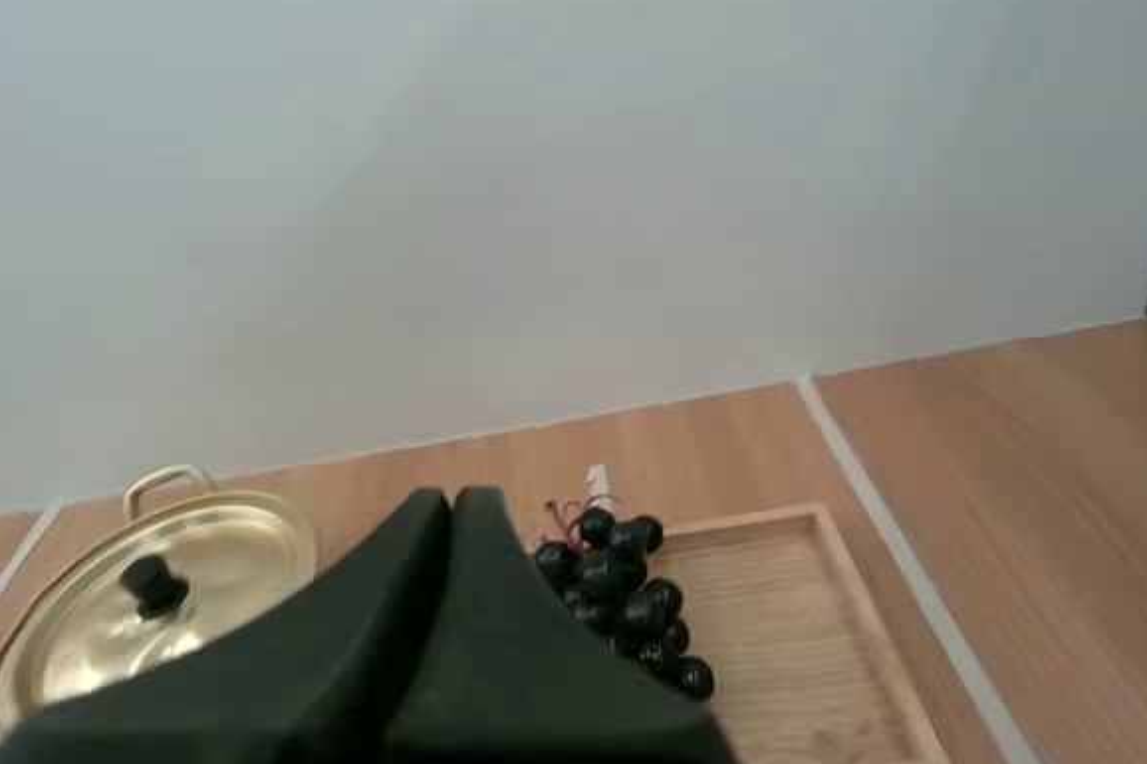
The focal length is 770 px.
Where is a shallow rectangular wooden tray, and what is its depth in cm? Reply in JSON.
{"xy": [816, 703], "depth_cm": 35.8}
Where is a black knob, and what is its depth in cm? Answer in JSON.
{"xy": [159, 592], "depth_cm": 39.4}
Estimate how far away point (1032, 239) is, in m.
0.53
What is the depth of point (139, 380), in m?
0.57
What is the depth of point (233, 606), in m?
0.40
